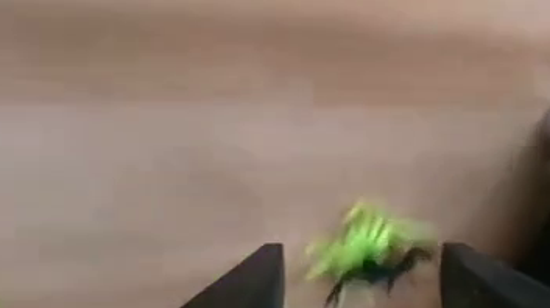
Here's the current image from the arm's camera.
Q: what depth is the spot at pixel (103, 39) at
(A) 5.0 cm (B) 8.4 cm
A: (B)
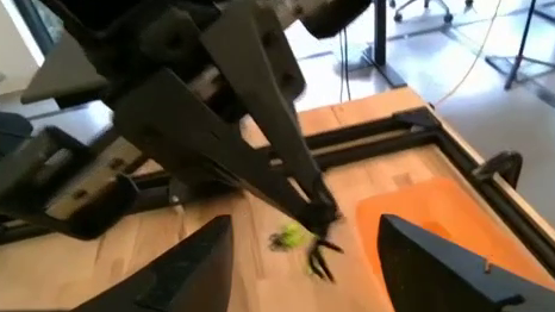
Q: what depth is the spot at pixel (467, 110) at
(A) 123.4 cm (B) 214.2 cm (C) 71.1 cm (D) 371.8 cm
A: (B)
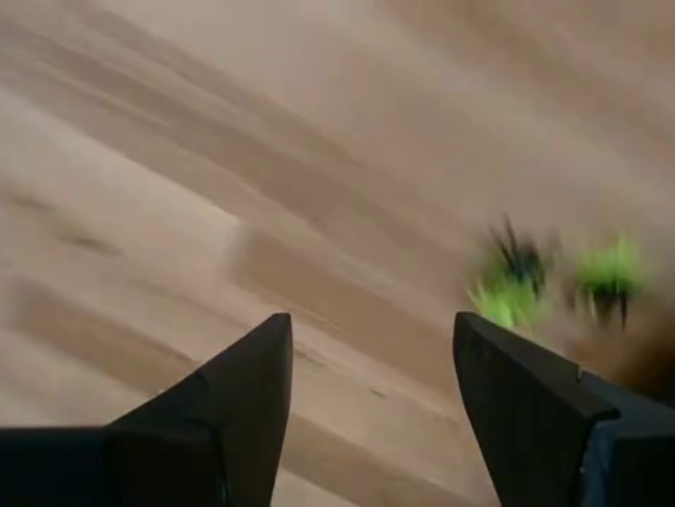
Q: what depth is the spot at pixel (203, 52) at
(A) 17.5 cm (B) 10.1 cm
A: (A)
